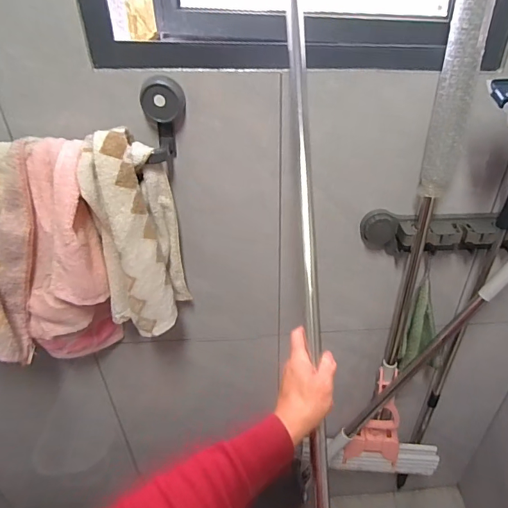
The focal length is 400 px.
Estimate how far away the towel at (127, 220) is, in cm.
62.0
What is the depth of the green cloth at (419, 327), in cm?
82.3
